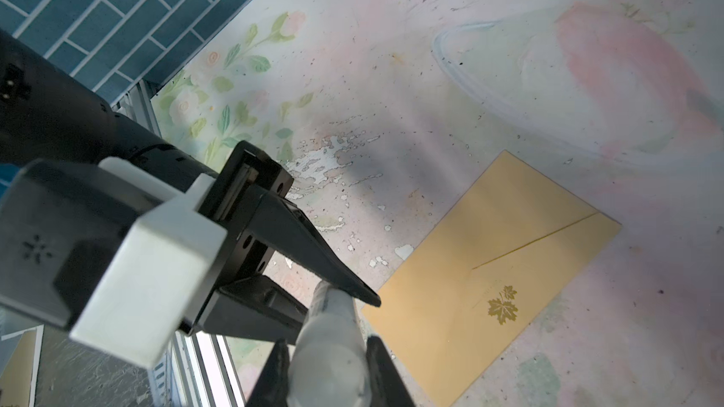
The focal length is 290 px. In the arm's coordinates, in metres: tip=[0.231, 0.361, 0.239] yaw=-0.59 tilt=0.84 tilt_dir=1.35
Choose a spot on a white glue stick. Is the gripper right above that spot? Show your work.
White glue stick: at (328, 363)
Going straight down, the gripper lands at: (320, 353)
Error right in the picture: about 0.007 m
Error up in the picture: about 0.000 m
Picture right, in the arm's axes = (cos(yaw), sin(yaw)) = (cos(-0.59), sin(-0.59)) = (0.831, -0.556)
Picture up, in the arm's axes = (-sin(yaw), cos(yaw)) = (0.556, 0.831)
Move = error right * picture right + error up * picture up = 0.007 * (0.831, -0.556) + 0.000 * (0.556, 0.831) = (0.006, -0.004) m
Target = tip + move = (0.231, 0.361) + (0.006, -0.004) = (0.237, 0.357) m
Distance to move = sqrt(0.006^2 + (-0.004)^2) = 0.007 m
Lined up (within 0.02 m)? 0.007 < 0.02, so yes
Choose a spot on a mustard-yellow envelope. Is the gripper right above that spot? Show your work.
Mustard-yellow envelope: at (483, 275)
Going straight down, the gripper lands at: (320, 353)
Error right in the picture: about 0.077 m
Error up in the picture: about 0.027 m
Picture right, in the arm's axes = (cos(yaw), sin(yaw)) = (cos(-0.59), sin(-0.59)) = (0.831, -0.556)
Picture up, in the arm's axes = (-sin(yaw), cos(yaw)) = (0.556, 0.831)
Move = error right * picture right + error up * picture up = 0.077 * (0.831, -0.556) + 0.027 * (0.556, 0.831) = (0.079, -0.020) m
Target = tip + move = (0.231, 0.361) + (0.079, -0.020) = (0.310, 0.341) m
Distance to move = sqrt(0.079^2 + (-0.020)^2) = 0.081 m
Lined up (within 0.02 m)? 0.081 >= 0.02, so no
